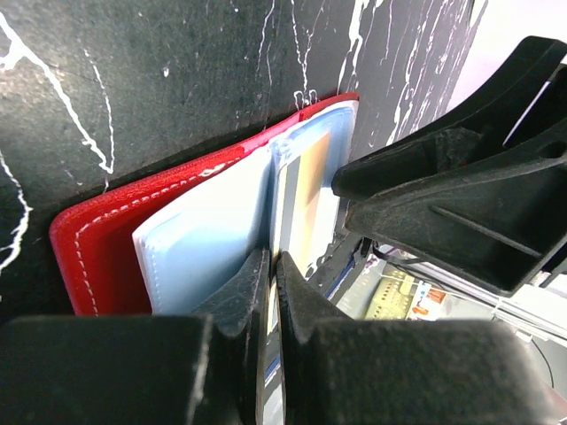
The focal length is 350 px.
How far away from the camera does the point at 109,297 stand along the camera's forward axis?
0.089 meters

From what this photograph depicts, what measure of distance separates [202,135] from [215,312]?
5.0cm

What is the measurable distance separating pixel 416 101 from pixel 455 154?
0.208 meters

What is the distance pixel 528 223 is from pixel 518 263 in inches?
0.70

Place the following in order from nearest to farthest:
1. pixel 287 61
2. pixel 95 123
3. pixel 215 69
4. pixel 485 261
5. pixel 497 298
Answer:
pixel 95 123
pixel 215 69
pixel 287 61
pixel 485 261
pixel 497 298

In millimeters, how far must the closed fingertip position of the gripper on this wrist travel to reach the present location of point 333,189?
59

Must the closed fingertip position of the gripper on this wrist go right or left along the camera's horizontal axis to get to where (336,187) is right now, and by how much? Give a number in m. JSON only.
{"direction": "right", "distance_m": 0.033}

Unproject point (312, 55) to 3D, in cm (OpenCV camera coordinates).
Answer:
(1.4, -6.3, 13.7)

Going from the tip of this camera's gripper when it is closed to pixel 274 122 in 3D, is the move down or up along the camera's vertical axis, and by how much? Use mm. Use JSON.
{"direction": "up", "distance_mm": 54}

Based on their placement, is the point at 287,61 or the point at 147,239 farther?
the point at 287,61

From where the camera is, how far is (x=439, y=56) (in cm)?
36.5

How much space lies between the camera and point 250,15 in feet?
0.321

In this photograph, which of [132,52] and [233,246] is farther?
[233,246]

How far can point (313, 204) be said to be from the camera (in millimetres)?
175

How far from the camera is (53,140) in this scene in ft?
0.215

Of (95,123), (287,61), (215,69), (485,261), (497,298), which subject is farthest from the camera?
(497,298)

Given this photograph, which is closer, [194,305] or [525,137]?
[194,305]

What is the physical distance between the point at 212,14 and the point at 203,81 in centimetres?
1.6

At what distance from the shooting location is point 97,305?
8.6 cm

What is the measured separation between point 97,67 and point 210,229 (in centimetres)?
5.5

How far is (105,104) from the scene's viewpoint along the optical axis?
0.072 metres

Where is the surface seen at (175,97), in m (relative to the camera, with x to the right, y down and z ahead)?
(-0.025, -0.029, 0.087)

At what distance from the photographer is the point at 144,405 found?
0.096 feet

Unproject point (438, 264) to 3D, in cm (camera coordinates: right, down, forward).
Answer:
(7.3, 2.2, 15.7)

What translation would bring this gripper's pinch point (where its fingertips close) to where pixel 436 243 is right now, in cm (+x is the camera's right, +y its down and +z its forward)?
(7.4, -0.6, 0.7)

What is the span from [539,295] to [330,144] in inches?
27.76

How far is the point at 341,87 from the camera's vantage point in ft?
0.571
